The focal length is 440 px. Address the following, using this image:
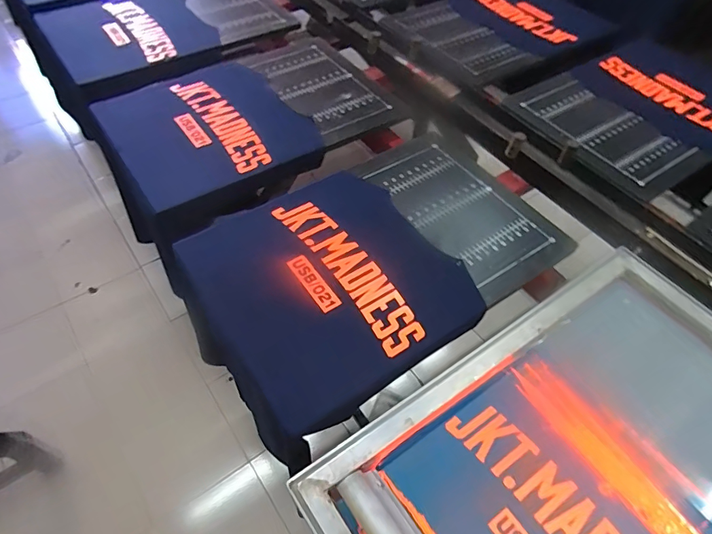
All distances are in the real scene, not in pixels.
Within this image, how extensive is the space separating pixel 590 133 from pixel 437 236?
1.551ft

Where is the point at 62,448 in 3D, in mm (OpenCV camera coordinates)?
(-860, 532, 1248)

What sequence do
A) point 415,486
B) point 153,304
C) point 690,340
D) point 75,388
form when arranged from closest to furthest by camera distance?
point 415,486, point 690,340, point 75,388, point 153,304

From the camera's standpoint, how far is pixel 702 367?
62.7 cm

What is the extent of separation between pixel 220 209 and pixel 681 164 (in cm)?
95.2

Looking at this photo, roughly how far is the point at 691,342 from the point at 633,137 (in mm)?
516

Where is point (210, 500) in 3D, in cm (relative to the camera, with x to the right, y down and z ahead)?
(-41.5, 67.1, 121.5)

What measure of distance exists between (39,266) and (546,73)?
178.5cm

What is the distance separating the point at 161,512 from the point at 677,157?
1556mm

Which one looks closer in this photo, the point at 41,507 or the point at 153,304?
the point at 41,507

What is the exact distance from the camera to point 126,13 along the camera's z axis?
3.835 ft

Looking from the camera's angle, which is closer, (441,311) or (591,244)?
(441,311)

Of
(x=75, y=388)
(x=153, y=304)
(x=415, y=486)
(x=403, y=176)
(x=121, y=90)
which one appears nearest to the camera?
(x=415, y=486)

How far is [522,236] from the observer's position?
787mm

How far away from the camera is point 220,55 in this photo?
1.12 m

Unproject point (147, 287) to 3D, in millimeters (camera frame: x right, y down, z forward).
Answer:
(-770, 77, 1608)

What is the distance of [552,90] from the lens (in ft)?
3.47

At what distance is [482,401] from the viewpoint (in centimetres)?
59.9

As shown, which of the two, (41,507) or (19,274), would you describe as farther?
(19,274)

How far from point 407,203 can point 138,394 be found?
42.09 inches

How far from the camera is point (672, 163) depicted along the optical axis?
0.93 meters

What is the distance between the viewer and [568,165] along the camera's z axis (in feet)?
2.84

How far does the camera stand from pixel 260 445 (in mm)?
1299
